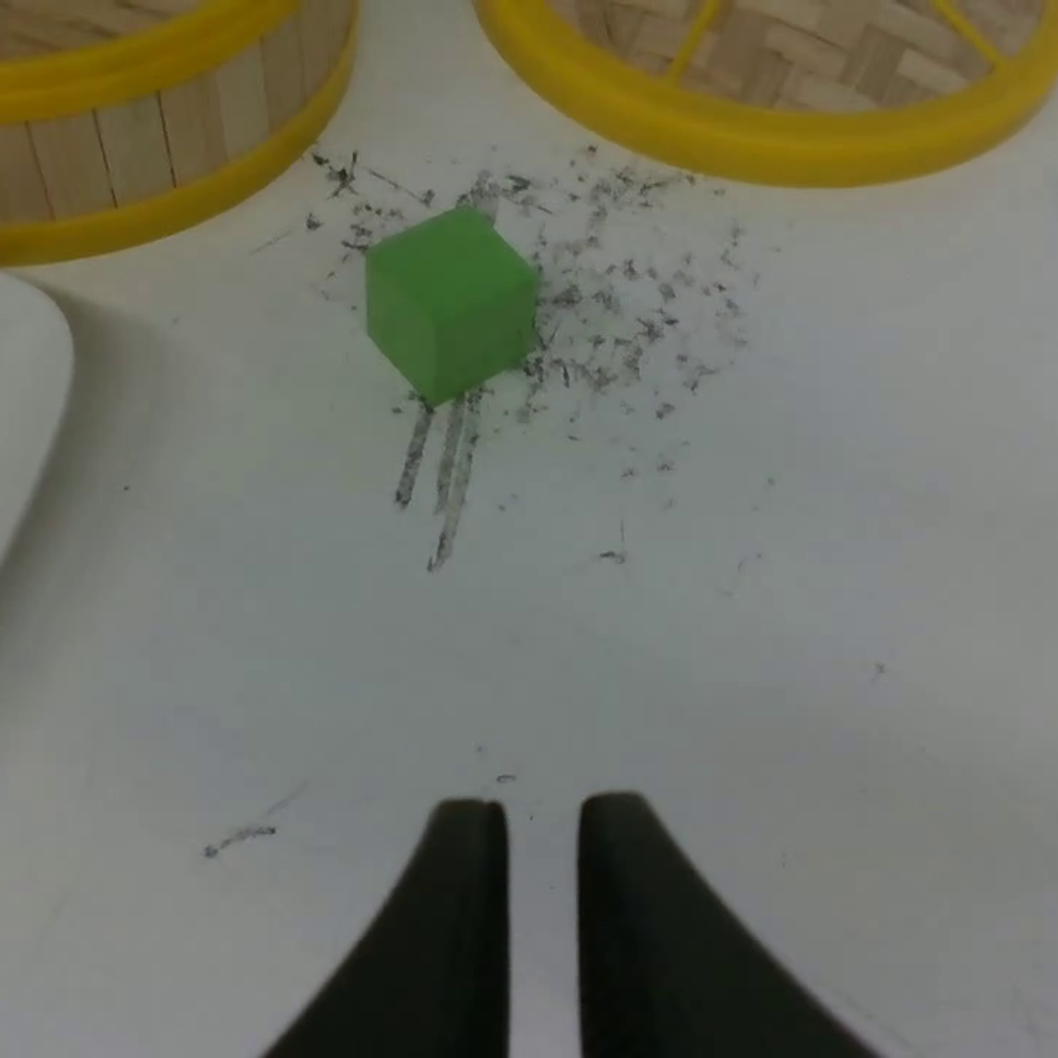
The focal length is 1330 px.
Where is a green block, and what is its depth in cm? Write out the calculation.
Position in the image: (451, 284)
Edge pixels: (374, 341), (526, 263)
Span in the image = sqrt((526 - 374)^2 + (341 - 263)^2) = 171 px
Physical span: about 4.8 cm
Depth = focal length * physical span / span in the image = 1330 * 4.8 / 171 = 37.3 cm
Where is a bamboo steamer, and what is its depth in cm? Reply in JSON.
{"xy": [8, 130], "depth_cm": 35.3}
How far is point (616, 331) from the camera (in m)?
0.391
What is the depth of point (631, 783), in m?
0.314
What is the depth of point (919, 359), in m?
0.391
